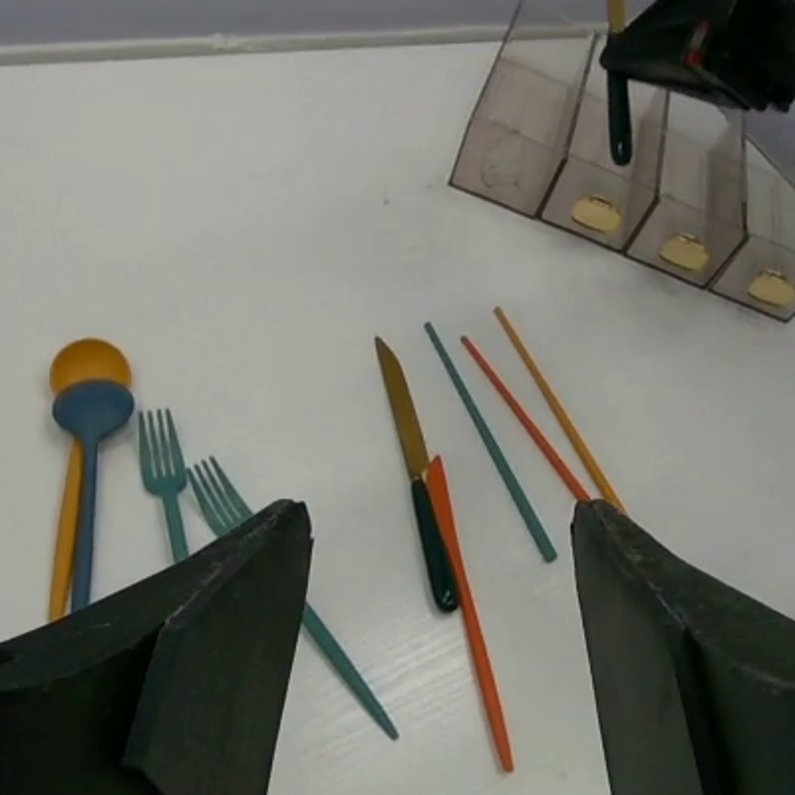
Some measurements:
(1) If the orange spoon at column 86, row 360 and the teal chopstick at column 539, row 537 swapped places, which way would the teal chopstick at column 539, row 537 have to move across the image, right or left?
Solution: left
(2) Explaining to a person looking back at the camera: is the dark blue spoon at column 94, row 408 on their right or left relative to the teal fork at column 221, row 507?
Solution: right
(3) If the dark blue spoon at column 94, row 408 slid steadily leftward across the picture while the teal chopstick at column 539, row 537 stayed put, would their side-to-side gap shrink at first?
Solution: no
(4) If the red chopstick at column 531, row 428 were pushed directly away from the orange spoon at column 86, row 360, would it move to the left or right in the image?
Solution: right
(5) Scrolling through this picture from its lower end, which of the teal chopstick at column 539, row 537 or the orange spoon at column 86, row 360 do you come across first?
Solution: the teal chopstick
